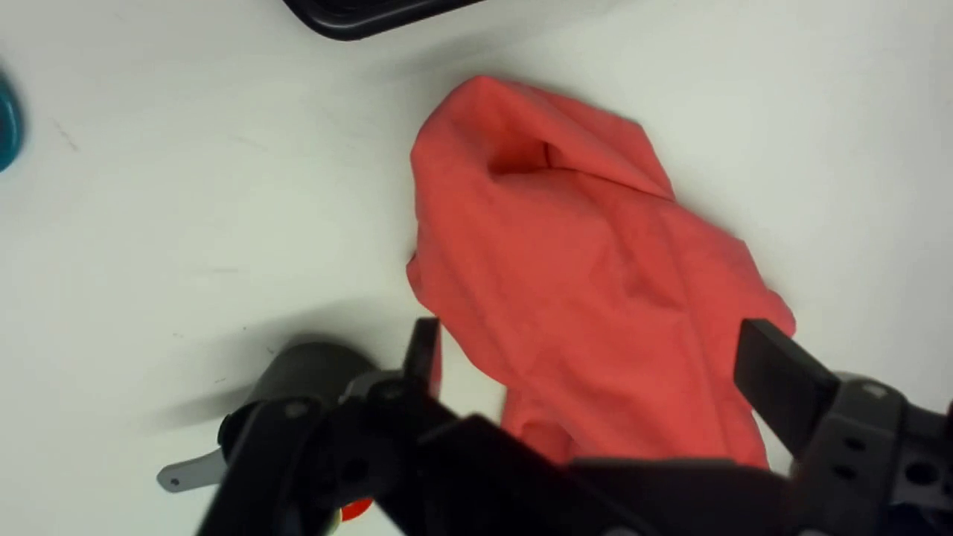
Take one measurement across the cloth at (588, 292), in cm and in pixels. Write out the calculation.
Physical size ≈ 18.8 cm
Opposite edges: (478, 367), (699, 218)
Size in pixels = √((699 − 478)² + (367 − 218)²) = 267 px
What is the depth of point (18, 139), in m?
0.37
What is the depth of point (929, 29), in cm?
34.6
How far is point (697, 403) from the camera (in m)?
0.38
